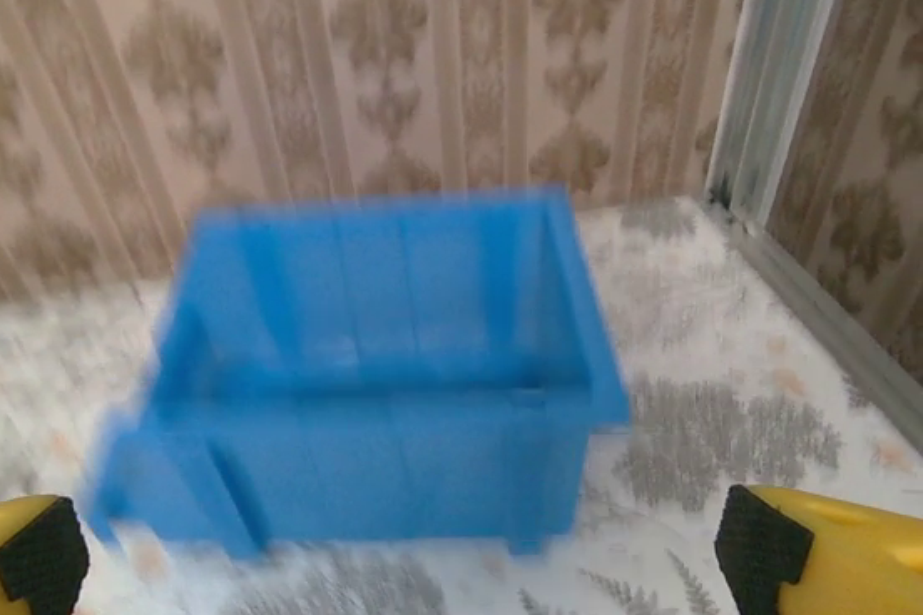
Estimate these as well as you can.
How far would my fingertips travel in a straight line to get to the blue bin at (388, 375)? (in inches) Reply in plain English. Answer "null" if you can't see it.
The separation between the fingertips and the blue bin at (388, 375) measures 12.5in.
